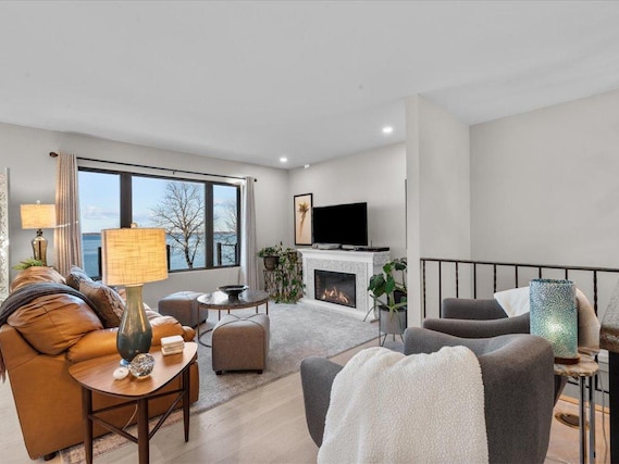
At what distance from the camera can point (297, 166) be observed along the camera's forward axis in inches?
242

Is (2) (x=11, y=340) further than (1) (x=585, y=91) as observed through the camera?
No

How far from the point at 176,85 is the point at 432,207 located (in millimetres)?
2643

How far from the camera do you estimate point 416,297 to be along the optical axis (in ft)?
9.93

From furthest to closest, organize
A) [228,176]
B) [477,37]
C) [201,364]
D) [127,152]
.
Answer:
[228,176] → [127,152] → [201,364] → [477,37]

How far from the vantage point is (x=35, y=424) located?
1.68 meters

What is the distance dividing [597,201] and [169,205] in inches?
215

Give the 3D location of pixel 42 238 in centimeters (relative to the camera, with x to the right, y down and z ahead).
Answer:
(-310, 8, 359)

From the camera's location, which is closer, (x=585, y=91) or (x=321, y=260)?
(x=585, y=91)

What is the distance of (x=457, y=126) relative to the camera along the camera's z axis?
145 inches

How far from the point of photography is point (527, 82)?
2783 mm

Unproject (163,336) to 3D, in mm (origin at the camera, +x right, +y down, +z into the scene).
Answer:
(-924, 661, 1969)

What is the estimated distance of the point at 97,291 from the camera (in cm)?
218

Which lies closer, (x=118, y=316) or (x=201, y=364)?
(x=118, y=316)

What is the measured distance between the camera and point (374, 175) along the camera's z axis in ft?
16.1

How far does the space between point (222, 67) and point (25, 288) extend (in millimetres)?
2027

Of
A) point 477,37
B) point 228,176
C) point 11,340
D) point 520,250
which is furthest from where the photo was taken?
point 228,176

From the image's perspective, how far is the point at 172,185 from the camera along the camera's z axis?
16.8 ft

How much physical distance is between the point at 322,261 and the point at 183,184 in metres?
2.66

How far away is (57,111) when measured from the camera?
3.22 m

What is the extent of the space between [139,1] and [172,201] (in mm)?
3749

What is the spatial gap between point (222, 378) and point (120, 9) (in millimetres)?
2692

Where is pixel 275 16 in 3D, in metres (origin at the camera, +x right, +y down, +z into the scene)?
(-0.20, -1.29, 1.89)
